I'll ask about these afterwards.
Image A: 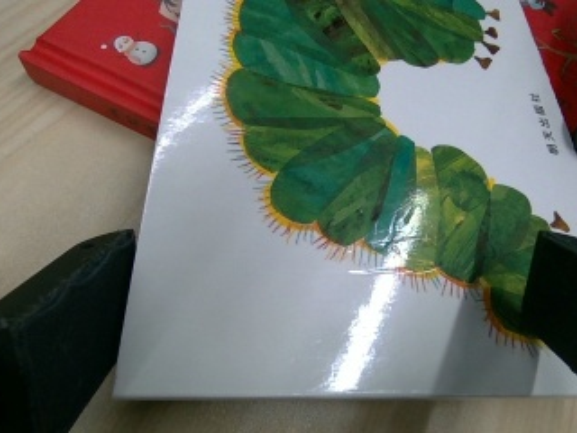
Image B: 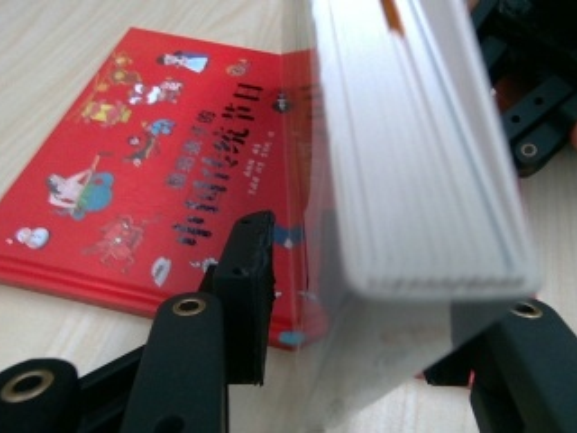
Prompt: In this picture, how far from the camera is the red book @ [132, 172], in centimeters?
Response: Approximately 19 centimetres.

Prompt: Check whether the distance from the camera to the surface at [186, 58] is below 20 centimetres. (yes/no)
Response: No.

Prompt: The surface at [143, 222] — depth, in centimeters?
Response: Approximately 18 centimetres.

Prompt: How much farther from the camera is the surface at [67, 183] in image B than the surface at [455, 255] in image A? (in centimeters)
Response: 9 centimetres.

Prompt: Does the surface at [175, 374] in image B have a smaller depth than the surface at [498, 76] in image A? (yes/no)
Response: Yes.

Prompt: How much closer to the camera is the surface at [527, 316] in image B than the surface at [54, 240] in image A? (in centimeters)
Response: 4 centimetres.

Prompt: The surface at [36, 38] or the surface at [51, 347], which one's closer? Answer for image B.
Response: The surface at [51, 347].

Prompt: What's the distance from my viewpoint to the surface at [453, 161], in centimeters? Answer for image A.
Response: Approximately 11 centimetres.

